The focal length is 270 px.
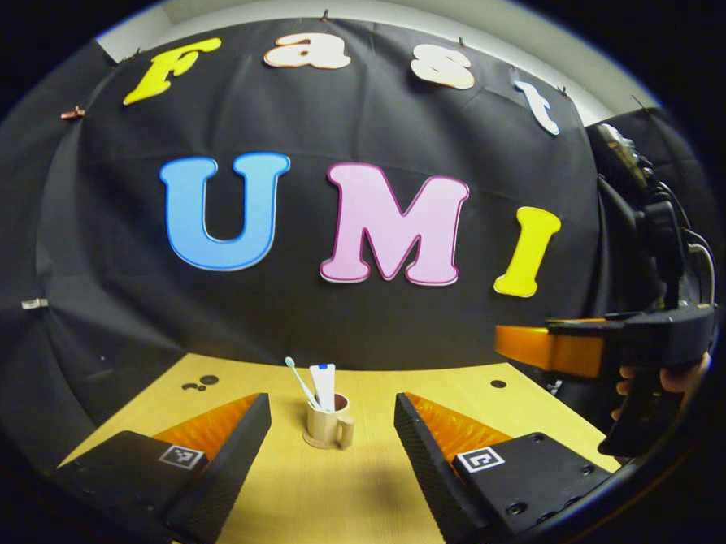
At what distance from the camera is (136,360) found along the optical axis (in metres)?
0.486

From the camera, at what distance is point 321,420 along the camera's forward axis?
392mm

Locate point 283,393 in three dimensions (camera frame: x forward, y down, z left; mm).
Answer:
(549, 337, 188)

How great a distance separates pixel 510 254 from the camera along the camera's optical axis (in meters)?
0.664

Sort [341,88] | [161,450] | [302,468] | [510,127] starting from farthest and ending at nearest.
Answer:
[510,127], [341,88], [302,468], [161,450]

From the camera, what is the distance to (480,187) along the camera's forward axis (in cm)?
61.0

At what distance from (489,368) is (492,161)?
0.731m

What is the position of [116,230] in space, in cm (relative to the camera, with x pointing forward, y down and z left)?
(44.2, -13.7, 63.5)

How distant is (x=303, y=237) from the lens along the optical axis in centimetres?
56.3

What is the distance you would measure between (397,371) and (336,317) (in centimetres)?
28.1

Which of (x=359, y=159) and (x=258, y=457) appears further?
(x=359, y=159)

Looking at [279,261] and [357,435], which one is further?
[279,261]

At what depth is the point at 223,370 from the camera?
58.3 centimetres

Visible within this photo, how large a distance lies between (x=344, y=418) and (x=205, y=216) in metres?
0.558

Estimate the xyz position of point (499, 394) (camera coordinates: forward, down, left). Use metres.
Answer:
(0.588, 0.383, -0.400)

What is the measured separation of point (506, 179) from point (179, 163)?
856mm

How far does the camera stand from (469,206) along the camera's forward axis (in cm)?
61.5

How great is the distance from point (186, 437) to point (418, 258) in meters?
0.597

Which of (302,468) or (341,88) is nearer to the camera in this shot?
(302,468)

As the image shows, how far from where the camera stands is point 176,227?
48.5 centimetres

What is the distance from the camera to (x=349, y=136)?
0.538 meters

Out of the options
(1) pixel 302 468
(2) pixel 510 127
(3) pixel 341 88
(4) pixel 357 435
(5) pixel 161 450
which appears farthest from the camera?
(2) pixel 510 127

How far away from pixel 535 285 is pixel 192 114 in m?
1.126
